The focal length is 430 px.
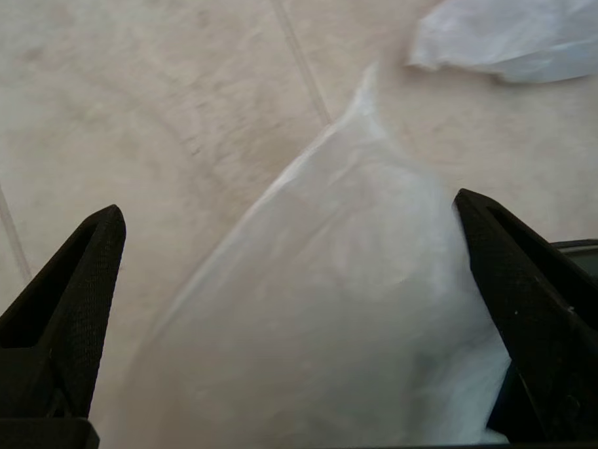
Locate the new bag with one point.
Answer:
[332, 316]

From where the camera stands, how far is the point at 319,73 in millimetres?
388

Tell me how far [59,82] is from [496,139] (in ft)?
1.30

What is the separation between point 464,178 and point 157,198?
0.28 metres

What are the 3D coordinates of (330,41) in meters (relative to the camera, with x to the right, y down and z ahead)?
(0.027, -0.165, 0.392)

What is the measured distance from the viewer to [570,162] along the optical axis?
430 millimetres

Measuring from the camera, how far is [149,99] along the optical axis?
1.173 ft

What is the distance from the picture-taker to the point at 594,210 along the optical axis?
430mm

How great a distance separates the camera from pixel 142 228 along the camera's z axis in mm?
349

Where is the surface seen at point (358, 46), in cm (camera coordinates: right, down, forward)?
(5.2, -16.2, 39.7)

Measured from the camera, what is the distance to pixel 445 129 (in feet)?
1.34

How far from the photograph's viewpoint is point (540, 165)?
0.42 m

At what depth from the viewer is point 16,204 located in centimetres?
33.1

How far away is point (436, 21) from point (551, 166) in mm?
183
